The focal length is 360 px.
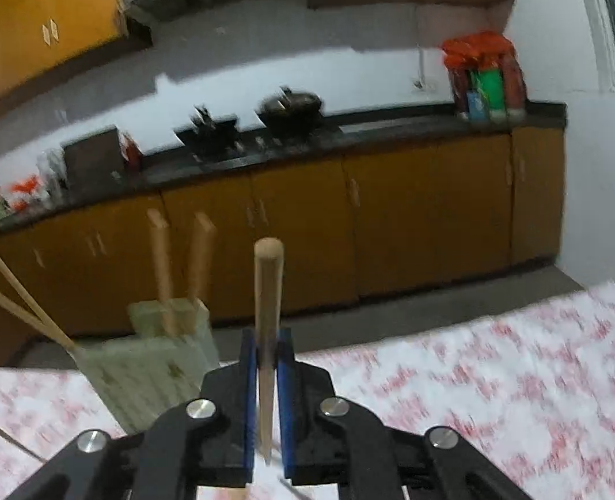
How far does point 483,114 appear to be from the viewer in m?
1.590

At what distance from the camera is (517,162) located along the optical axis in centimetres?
140.7

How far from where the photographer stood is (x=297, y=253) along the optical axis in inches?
59.79

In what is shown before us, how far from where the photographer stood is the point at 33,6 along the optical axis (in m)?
1.110

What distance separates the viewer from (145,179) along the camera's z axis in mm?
1448

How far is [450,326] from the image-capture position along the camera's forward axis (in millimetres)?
1410

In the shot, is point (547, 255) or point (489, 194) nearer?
point (489, 194)

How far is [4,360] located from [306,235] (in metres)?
1.785

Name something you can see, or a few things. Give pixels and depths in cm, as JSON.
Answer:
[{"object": "holder", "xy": [147, 367], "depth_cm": 27.7}]

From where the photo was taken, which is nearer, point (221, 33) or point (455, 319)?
point (455, 319)

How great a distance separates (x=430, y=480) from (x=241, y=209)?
1.416m

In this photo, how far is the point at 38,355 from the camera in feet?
5.061

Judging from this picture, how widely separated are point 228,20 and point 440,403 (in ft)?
6.542

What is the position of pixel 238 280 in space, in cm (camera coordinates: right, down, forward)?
(-30.7, 13.4, 155.0)

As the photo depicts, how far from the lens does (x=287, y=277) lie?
5.122ft

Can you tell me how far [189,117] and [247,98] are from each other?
347 mm

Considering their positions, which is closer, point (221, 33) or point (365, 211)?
point (365, 211)

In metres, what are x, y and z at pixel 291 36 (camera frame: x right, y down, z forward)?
(-0.059, -1.160, 1.677)
